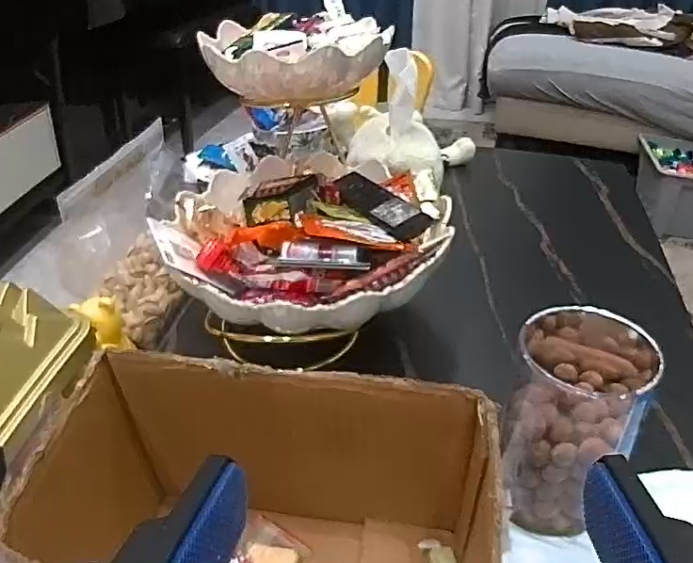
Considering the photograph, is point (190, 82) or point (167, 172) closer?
point (167, 172)

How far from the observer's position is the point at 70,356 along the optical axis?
413mm

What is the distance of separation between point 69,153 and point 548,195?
58.38 inches

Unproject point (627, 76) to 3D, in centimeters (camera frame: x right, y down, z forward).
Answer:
(85.5, -65.0, 157.4)

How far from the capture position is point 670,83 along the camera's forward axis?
5.065 feet

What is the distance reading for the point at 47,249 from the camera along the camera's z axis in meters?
1.59

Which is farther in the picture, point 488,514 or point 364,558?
point 364,558

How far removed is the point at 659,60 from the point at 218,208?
66.88 inches

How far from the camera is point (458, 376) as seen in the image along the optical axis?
1.744ft

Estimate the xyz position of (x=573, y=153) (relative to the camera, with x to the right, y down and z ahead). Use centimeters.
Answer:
(75.0, -43.4, 180.2)

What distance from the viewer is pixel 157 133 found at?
0.64 m

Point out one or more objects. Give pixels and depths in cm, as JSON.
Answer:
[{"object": "open cardboard box", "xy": [312, 437], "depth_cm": 34.1}, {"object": "two-tier shell-shaped snack stand", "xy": [302, 315], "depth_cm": 45.8}]

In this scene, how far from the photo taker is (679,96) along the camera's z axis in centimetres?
153.2

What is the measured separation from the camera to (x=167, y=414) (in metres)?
0.35

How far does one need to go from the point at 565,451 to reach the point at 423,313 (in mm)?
286

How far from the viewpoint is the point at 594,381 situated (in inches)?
15.17

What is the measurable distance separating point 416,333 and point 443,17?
2114mm

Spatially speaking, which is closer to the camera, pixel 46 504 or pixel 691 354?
pixel 46 504
